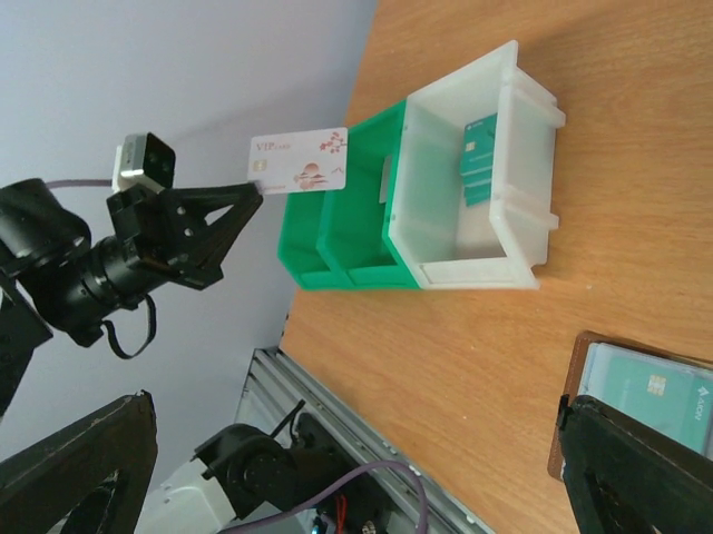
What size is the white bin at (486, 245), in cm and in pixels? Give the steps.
Actual size ≈ 18.5 cm
Edges: (469, 287), (484, 57)
Apparent size = √((484 − 469)² + (287 − 57)²) = 230 px
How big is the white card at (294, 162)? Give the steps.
Actual size ≈ 8.3 cm
Edges: (249, 167), (345, 157)
Apparent size = √((345 − 249)² + (167 − 157)²) = 97 px
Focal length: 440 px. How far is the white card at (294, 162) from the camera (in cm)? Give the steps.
Distance from the camera = focal length × actual size ÷ apparent size = 440 × 8.3 ÷ 97 = 37.6 cm
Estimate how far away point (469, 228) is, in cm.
42.2
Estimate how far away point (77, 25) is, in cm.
55.0
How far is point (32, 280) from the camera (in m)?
0.346
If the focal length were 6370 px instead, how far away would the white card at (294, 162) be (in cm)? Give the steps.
Distance from the camera = focal length × actual size ÷ apparent size = 6370 × 8.3 ÷ 97 = 545.1 cm
